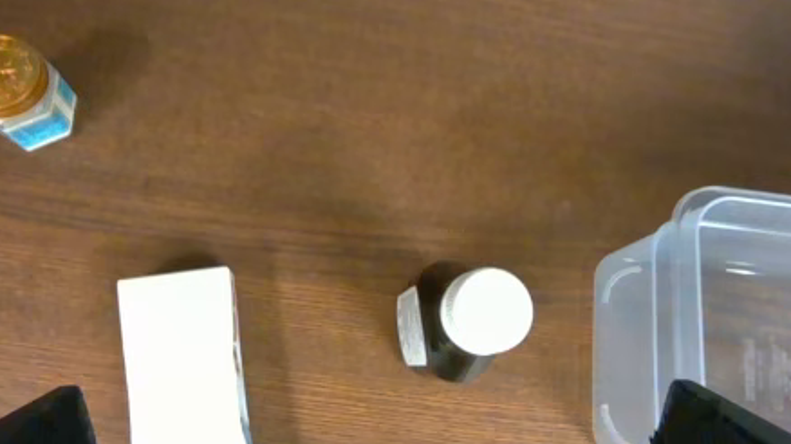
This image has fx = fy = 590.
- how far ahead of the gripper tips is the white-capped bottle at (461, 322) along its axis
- 9.6 centimetres.
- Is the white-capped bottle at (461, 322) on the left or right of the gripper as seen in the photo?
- The white-capped bottle at (461, 322)? right.
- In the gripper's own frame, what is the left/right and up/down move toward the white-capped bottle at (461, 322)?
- It's 2.8 centimetres right and 5.3 centimetres down in the gripper's frame.
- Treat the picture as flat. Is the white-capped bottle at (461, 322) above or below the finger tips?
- The white-capped bottle at (461, 322) appears above the finger tips in the picture.
